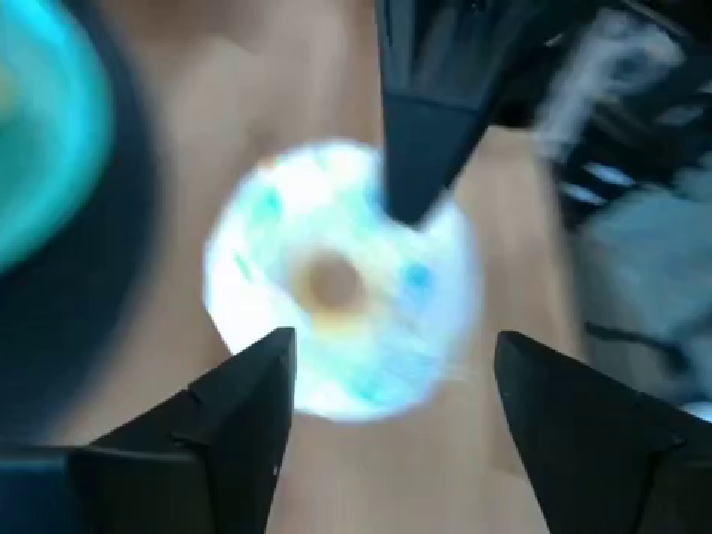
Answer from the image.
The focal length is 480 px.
Give me the range from the camera to the spot at pixel column 551, row 387. [cm] A rough figure will do. Answer in JSON.
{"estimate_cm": 8}
Give me the range from the camera to the spot at pixel column 11, row 413. [cm] A rough figure will do. Answer in JSON.
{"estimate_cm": 16}
Give me the range from the camera to the spot at pixel column 63, row 223. [cm] A rough figure will do. Answer in JSON.
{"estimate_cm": 20}
Give me the range from the camera to the spot at pixel column 245, row 269. [cm] A rough figure will do. Answer in JSON.
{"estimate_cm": 15}
Give me the range from the camera to the spot at pixel column 18, row 189. [cm] A rough figure will do. Answer in JSON.
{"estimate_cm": 19}
